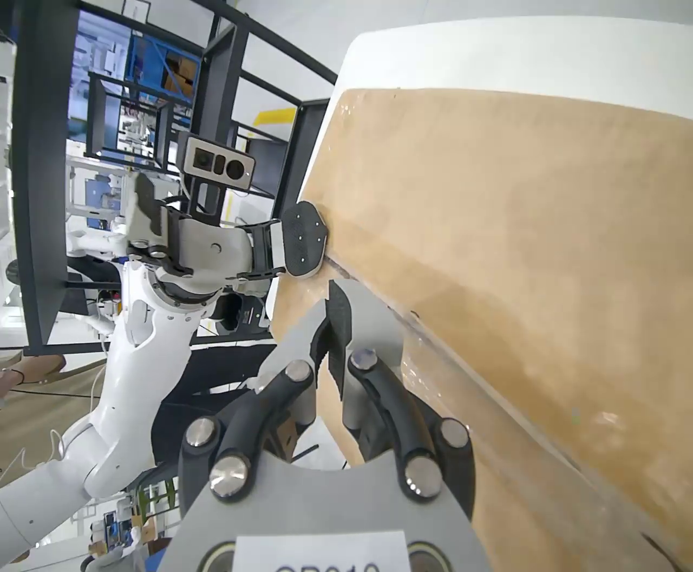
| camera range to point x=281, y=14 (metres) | 1.88 |
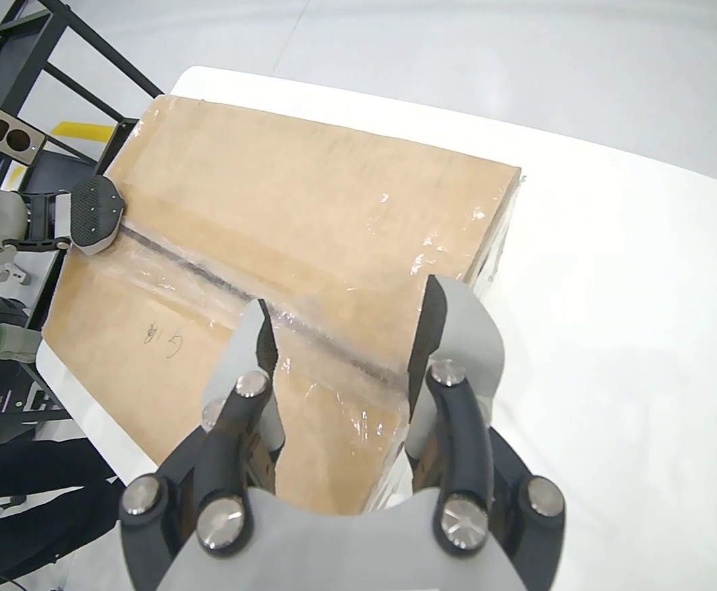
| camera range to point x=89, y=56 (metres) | 1.85 |
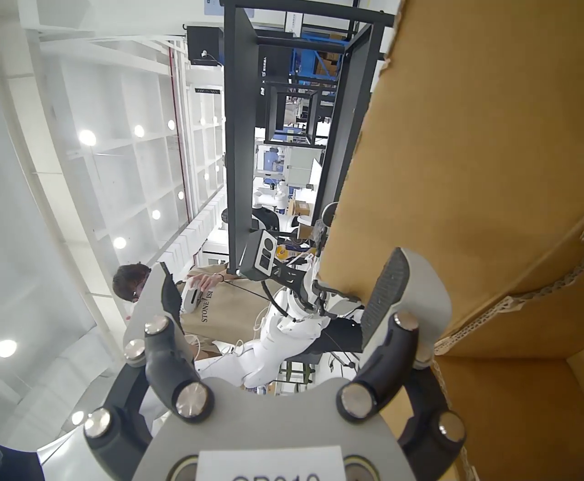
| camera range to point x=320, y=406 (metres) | 0.06 |
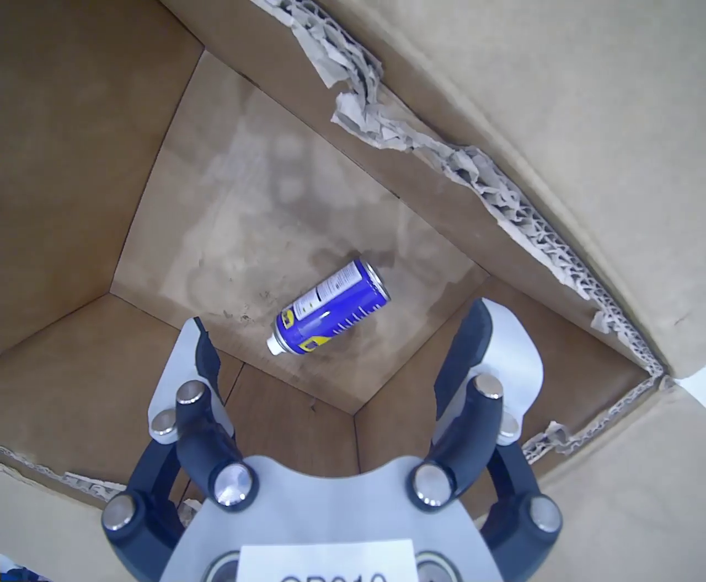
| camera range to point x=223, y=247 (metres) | 0.24 |
